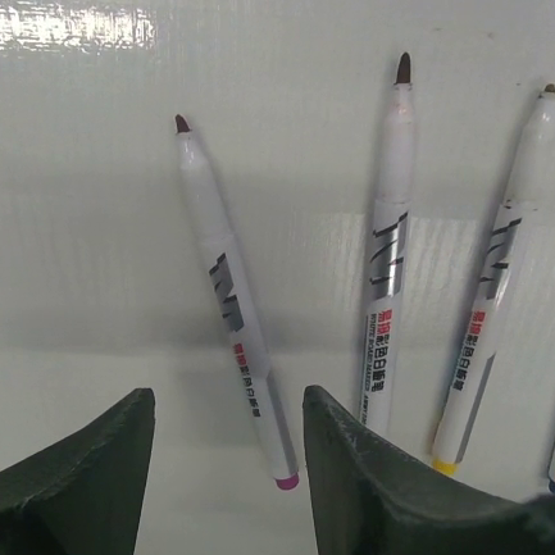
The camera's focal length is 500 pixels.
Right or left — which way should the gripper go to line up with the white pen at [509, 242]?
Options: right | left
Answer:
right
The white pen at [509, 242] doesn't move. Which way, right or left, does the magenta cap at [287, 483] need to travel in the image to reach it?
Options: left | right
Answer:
right
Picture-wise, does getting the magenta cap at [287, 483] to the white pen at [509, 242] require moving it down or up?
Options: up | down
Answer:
up
